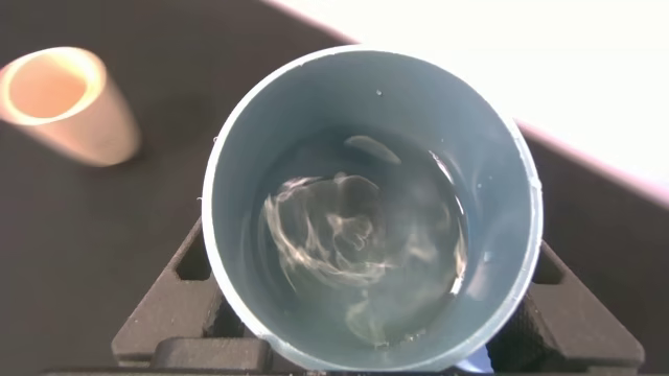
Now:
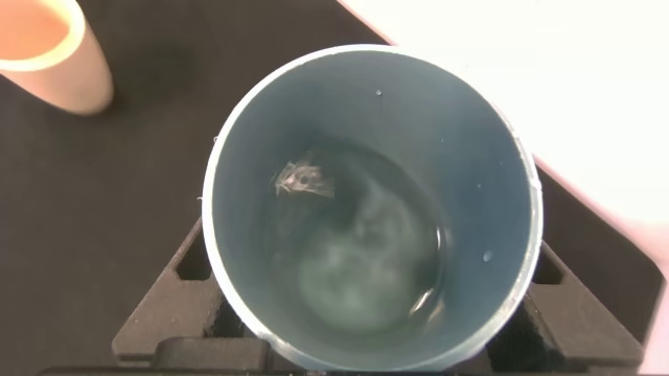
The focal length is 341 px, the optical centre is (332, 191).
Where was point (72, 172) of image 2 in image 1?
[103, 218]
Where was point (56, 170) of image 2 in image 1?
[90, 218]
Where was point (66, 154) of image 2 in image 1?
[98, 202]
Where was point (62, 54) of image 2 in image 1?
[84, 106]
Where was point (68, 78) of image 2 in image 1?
[93, 128]
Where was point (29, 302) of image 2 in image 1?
[61, 345]
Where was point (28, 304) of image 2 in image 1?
[60, 347]
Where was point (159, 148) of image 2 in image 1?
[180, 188]
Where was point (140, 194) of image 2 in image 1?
[163, 233]
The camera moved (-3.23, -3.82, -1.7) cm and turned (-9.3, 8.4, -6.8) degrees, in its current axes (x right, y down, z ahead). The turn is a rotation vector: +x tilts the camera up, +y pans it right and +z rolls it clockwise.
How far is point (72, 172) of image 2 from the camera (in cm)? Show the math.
Same point in image 1: (103, 218)
Lens distortion: small
With the camera's turn undone = (103, 218) rotated by (9.3, -8.4, 6.8) degrees = (21, 128)
Parallax in x = 21 - 72 = -51 px
Pixels from centre = 21 - 332 = -311 px
Depth = (focal length × move right - pixels from centre × move ahead) / parallax = (341 × (-3.23) - (-311) × (-1.7)) / (-51) = (-1101.43 - 528.7) / (-51) = -1630.13 / (-51) = 32.0 cm
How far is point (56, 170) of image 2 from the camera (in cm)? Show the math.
Same point in image 1: (90, 218)
Lens distortion: small
With the camera's turn undone = (90, 218) rotated by (9.3, -8.4, 6.8) degrees = (5, 126)
Parallax in x = 5 - 56 = -51 px
Pixels from centre = 5 - 332 = -327 px
Depth = (focal length × move right - pixels from centre × move ahead) / parallax = (341 × (-3.23) - (-327) × (-1.7)) / (-51) = (-1101.43 - 555.9) / (-51) = -1657.33 / (-51) = 32.5 cm
